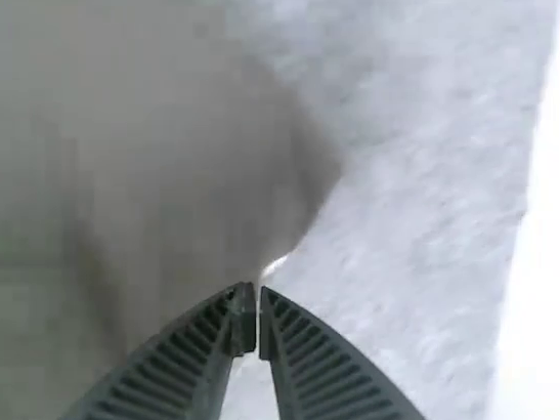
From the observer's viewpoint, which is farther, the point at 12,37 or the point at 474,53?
the point at 474,53

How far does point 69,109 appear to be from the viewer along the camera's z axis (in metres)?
0.173

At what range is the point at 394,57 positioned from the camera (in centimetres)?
23.5

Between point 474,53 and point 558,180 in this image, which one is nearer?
point 474,53

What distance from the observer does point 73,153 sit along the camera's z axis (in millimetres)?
176

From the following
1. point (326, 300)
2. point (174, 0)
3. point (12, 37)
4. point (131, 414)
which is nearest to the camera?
point (131, 414)

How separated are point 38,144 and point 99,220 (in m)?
0.035

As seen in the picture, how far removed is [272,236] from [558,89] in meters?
0.211

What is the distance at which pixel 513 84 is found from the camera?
0.273 metres

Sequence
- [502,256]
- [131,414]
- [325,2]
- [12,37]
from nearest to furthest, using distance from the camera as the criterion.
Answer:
1. [131,414]
2. [12,37]
3. [325,2]
4. [502,256]

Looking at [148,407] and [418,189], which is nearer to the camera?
[148,407]

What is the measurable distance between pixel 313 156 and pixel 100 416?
6.42 inches

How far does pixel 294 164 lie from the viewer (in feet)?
0.720

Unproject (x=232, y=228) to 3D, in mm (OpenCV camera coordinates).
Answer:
(-21, 9, 210)

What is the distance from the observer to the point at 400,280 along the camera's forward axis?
0.259 meters

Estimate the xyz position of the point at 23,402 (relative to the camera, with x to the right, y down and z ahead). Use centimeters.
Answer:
(-9.9, 7.4, 17.7)

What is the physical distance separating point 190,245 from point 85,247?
1.66 inches

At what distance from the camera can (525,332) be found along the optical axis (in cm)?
30.9

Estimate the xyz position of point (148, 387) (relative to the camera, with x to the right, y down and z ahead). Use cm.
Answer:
(-2.5, 3.4, 8.9)

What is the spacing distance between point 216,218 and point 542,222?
0.222 metres

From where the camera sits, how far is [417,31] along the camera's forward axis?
9.38 inches

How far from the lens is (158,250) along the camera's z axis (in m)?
0.195

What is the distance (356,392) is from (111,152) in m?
0.137
